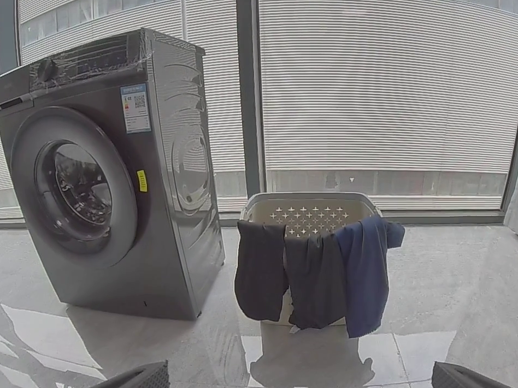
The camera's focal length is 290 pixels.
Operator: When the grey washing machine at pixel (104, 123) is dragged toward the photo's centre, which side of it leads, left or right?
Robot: right
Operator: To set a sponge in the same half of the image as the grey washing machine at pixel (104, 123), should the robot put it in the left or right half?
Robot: left
